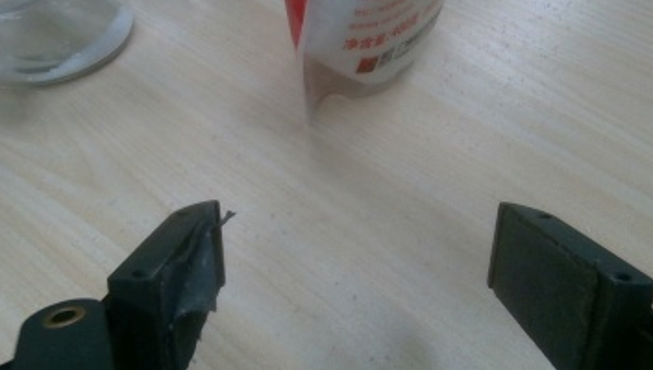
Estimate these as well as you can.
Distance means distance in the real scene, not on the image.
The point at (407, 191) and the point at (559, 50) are 140 mm apart.
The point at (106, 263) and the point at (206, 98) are 84 mm apart.
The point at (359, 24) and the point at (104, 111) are 115 mm apart.
